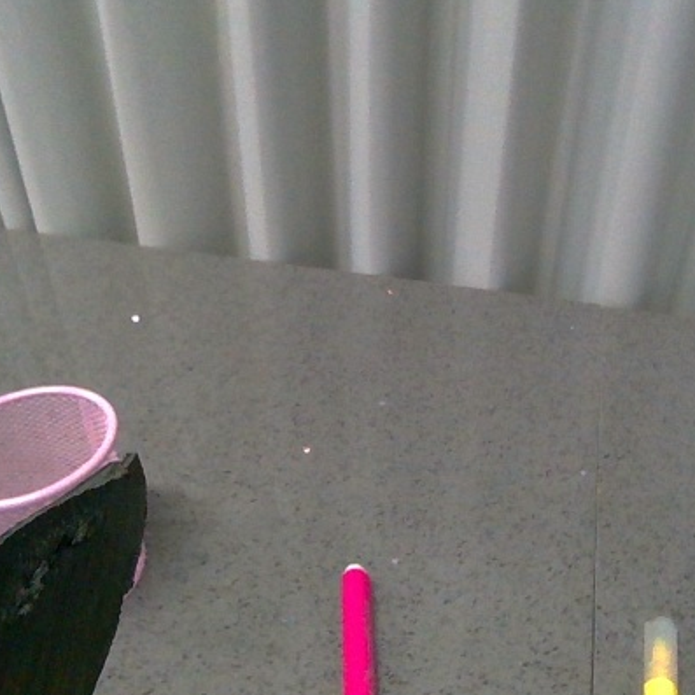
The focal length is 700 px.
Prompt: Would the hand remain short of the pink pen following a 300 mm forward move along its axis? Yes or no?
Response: no

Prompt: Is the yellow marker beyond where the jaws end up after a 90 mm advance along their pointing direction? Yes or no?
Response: yes

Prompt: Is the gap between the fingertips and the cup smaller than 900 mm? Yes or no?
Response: yes

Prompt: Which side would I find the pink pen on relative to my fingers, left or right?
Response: Confirmed: left.

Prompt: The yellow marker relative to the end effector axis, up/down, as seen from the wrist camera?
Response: Move 233 mm down.

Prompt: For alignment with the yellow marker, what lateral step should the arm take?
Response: 126 mm right, approximately.

